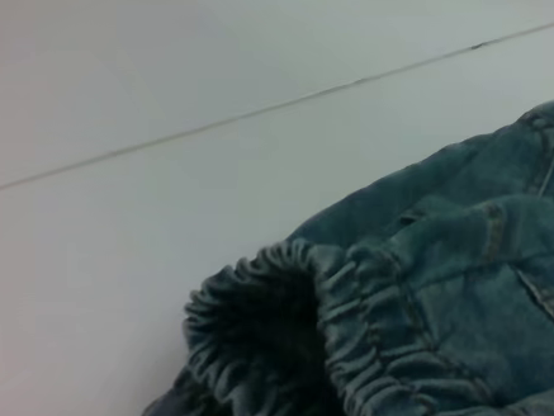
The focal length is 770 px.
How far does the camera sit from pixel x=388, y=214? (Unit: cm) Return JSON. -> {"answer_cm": 34.3}
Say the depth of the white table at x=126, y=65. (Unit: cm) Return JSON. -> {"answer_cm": 53.5}
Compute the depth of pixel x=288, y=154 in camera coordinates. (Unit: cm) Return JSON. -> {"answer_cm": 43.1}
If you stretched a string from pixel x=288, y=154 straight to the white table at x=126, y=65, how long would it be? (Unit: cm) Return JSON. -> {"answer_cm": 16.8}
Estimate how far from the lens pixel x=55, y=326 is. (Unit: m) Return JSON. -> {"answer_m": 0.311}
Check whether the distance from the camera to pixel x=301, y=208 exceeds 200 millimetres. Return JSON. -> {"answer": true}
